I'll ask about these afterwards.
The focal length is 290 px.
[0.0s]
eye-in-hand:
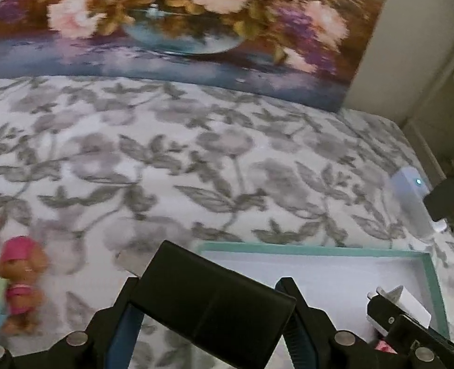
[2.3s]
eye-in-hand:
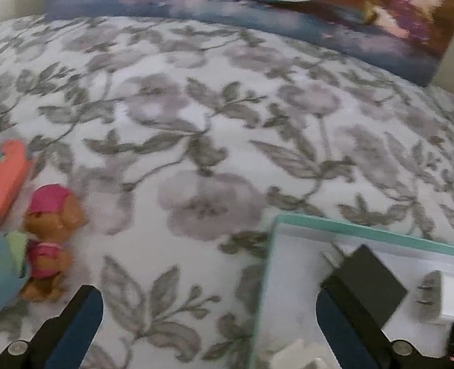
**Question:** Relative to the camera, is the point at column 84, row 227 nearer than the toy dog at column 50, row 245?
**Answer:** Nope

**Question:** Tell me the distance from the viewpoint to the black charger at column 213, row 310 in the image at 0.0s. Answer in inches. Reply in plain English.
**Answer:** Seen from the camera, the black charger at column 213, row 310 in the image at 0.0s lies at a depth of 3.3 inches.

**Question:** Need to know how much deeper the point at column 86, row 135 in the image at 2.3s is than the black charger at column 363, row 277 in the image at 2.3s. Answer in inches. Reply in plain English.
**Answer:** The range offset of the point at column 86, row 135 in the image at 2.3s beyond the black charger at column 363, row 277 in the image at 2.3s is 2.3 inches.

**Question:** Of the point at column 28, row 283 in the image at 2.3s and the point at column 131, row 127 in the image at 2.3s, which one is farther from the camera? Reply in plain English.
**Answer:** Of the point at column 131, row 127 in the image at 2.3s and the point at column 28, row 283 in the image at 2.3s, the more remote from the camera is the point at column 131, row 127 in the image at 2.3s.

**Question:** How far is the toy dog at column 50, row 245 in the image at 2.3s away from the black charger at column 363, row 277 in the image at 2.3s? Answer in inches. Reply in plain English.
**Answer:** Measured point to point, the toy dog at column 50, row 245 in the image at 2.3s and the black charger at column 363, row 277 in the image at 2.3s are 8.0 inches apart.

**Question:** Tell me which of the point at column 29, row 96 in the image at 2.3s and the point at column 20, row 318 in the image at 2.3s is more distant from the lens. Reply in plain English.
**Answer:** Depth comparison of the point at column 29, row 96 in the image at 2.3s and the point at column 20, row 318 in the image at 2.3s: the farther is the point at column 29, row 96 in the image at 2.3s.

